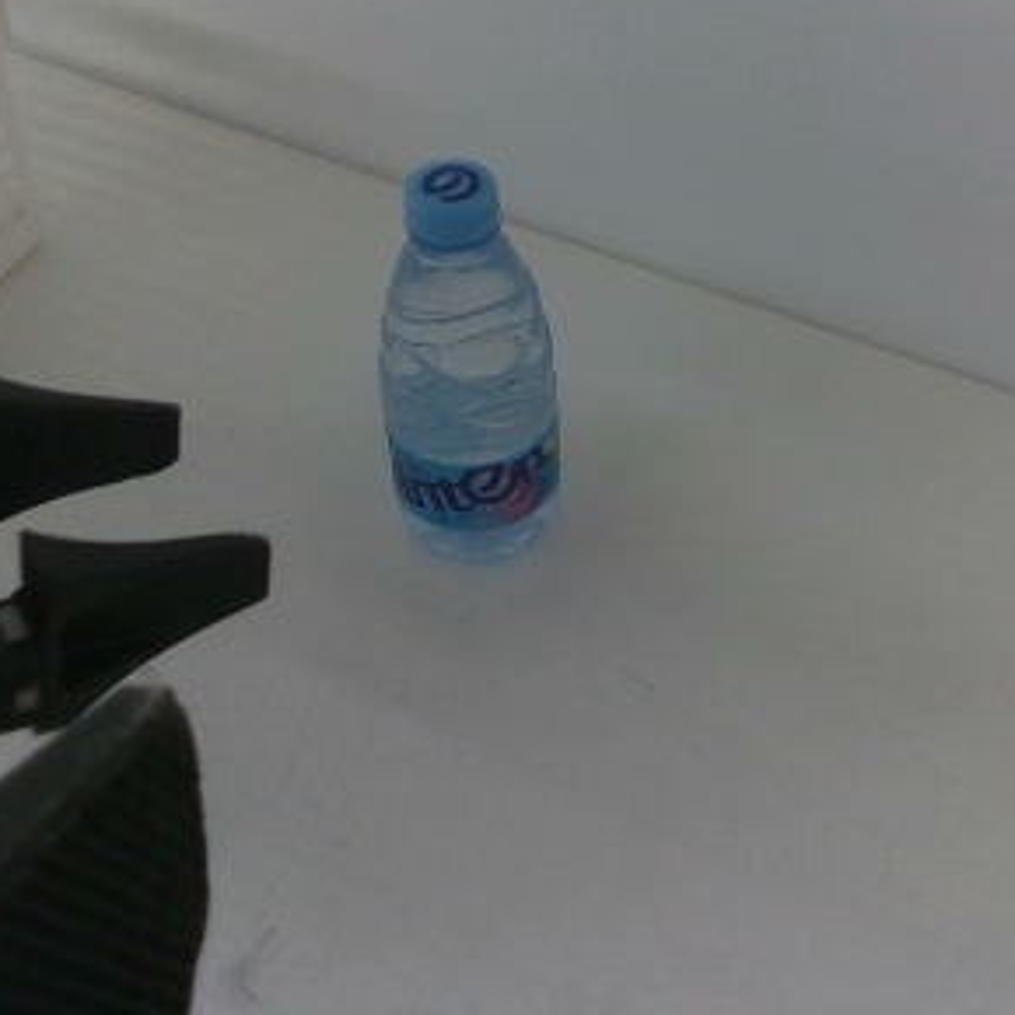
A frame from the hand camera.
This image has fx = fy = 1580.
Would a finger opening of 3 cm be wide enough for the bottle? Return JSON. -> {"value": false}
Image-space vertical direction needed to move the bottle onto the blue cap near x=453, y=215: up or down? Return JSON. -> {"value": "up"}
